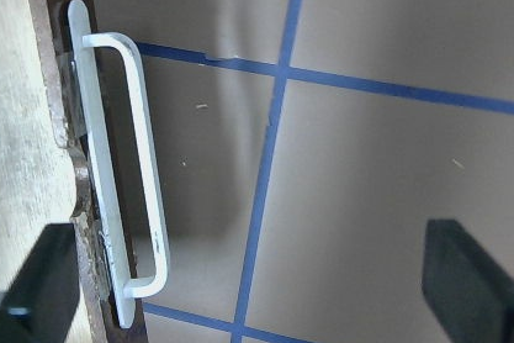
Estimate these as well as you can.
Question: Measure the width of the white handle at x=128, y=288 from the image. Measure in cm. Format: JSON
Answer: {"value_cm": 3.6}

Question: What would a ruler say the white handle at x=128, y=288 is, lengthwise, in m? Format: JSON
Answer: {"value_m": 0.160}

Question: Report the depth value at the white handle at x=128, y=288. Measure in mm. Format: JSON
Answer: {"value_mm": 350}

